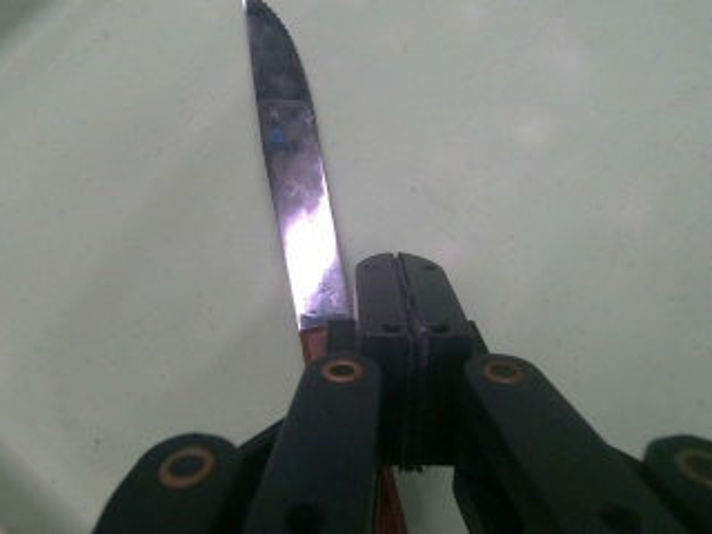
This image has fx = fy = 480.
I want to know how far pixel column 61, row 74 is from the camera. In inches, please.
5.5 in.
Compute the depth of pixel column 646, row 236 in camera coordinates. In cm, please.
12.6 cm.
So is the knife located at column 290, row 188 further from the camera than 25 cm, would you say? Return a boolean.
False
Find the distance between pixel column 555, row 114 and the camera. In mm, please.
136 mm.
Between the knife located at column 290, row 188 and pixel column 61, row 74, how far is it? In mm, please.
79 mm.
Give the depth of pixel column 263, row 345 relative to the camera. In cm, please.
11.6 cm.
